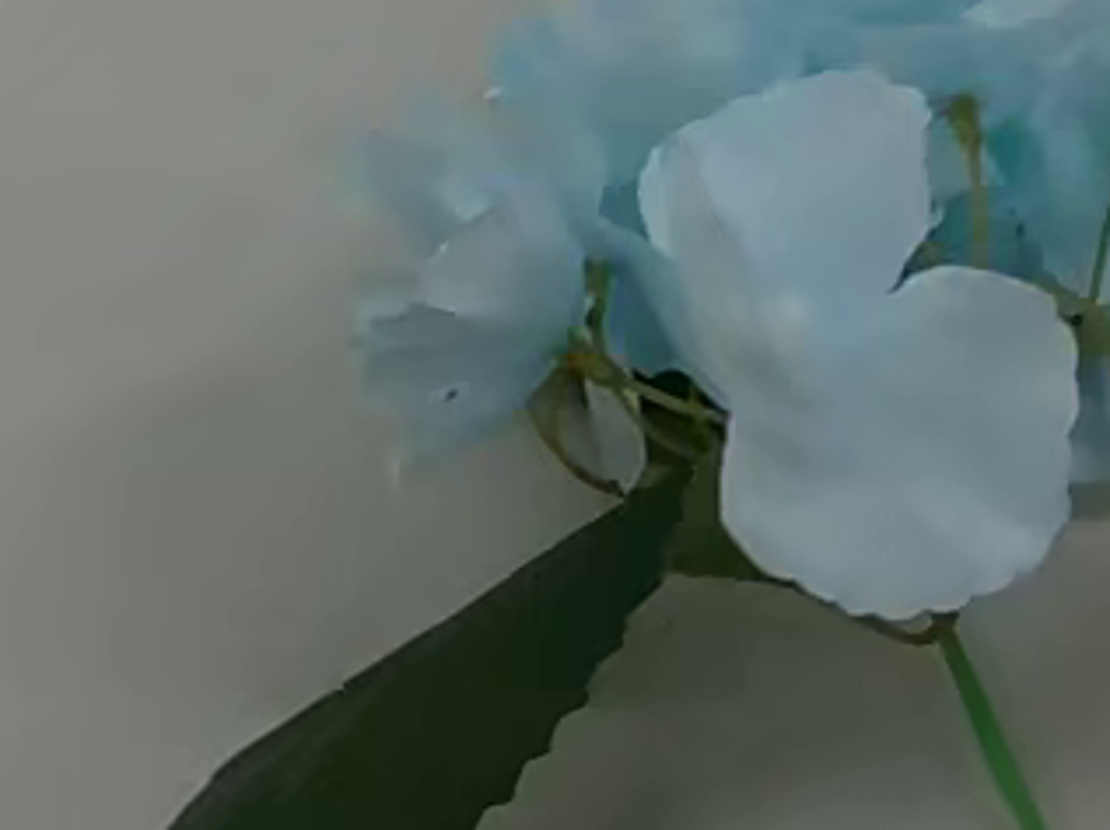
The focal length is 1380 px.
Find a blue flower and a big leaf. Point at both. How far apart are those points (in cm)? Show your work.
Blue flower: pixel (866, 432), depth ~ 14.6 cm
Big leaf: pixel (323, 828), depth ~ 16.6 cm
Gap in the image plane ~ 7.9 cm
Depth gap = 16.6 - 14.6 = 2.0 cm
Distance = sqrt(gap in the image plane**2 + depth gap**2) = sqrt(7.9**2 + 2.0**2) = 8.1 cm
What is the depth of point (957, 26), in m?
0.173
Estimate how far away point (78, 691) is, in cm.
20.2
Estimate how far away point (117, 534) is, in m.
0.207
